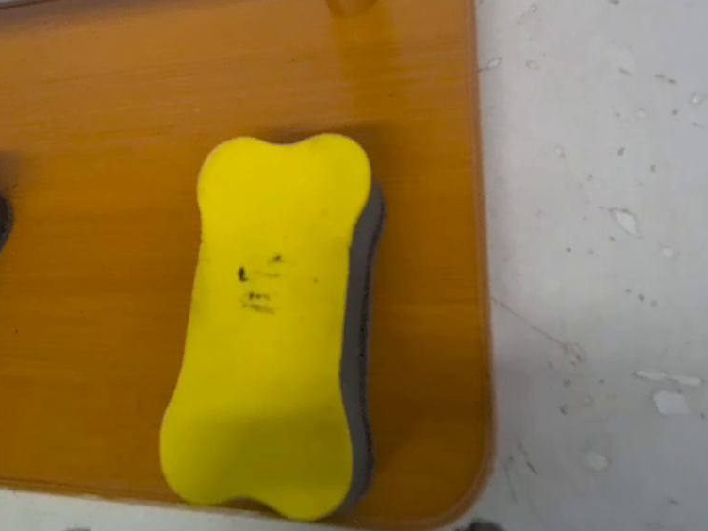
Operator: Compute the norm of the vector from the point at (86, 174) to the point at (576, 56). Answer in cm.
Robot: Approx. 13.2 cm
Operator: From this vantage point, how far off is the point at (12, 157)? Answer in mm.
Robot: Approx. 175 mm
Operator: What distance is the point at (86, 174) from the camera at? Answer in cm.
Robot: Approx. 16.8 cm
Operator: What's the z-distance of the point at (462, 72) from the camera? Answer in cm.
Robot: Approx. 15.6 cm
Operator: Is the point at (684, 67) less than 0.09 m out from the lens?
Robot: No
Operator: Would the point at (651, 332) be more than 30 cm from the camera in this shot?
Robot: No
